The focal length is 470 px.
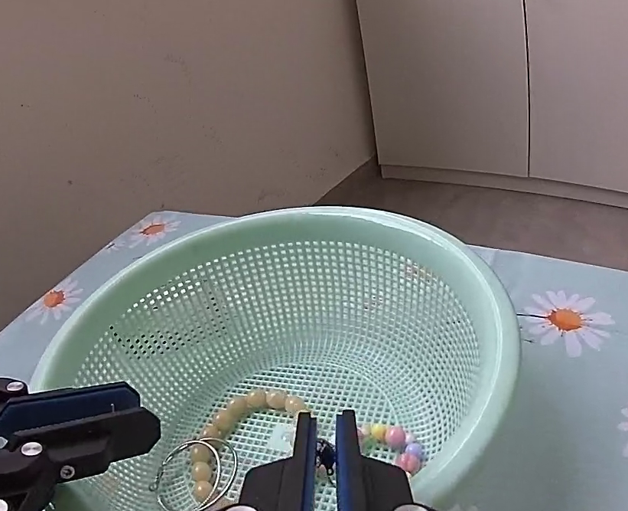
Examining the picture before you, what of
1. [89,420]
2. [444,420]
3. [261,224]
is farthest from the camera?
[261,224]

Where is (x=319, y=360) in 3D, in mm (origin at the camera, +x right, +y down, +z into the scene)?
(3, 61, 270)

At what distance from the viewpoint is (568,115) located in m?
1.148

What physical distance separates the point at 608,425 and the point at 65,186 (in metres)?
0.773

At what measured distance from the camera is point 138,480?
0.198 meters

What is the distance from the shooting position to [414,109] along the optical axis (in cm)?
140.3

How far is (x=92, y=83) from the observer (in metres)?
0.696

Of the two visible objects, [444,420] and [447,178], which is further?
[447,178]

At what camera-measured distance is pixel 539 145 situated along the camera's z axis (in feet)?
4.070

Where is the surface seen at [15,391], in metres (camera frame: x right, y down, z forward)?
(-0.112, 0.047, 0.145)

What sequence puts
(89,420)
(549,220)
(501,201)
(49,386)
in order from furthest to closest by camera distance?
(501,201) → (549,220) → (49,386) → (89,420)

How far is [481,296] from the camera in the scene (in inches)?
7.16

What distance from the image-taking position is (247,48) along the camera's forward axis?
0.999 metres

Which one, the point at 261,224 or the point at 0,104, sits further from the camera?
the point at 0,104

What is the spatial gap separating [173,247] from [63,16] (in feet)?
2.023

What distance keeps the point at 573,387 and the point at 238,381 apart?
0.192 meters

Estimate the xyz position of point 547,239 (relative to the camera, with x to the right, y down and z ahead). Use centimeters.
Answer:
(60.3, -5.5, 111.6)

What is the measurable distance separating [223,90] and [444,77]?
0.685 metres

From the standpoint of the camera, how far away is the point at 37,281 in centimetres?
66.4

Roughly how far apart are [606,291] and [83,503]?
0.324m

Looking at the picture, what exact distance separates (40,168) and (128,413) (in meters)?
0.649

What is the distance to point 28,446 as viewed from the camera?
11.5 cm

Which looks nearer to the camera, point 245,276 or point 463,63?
point 245,276
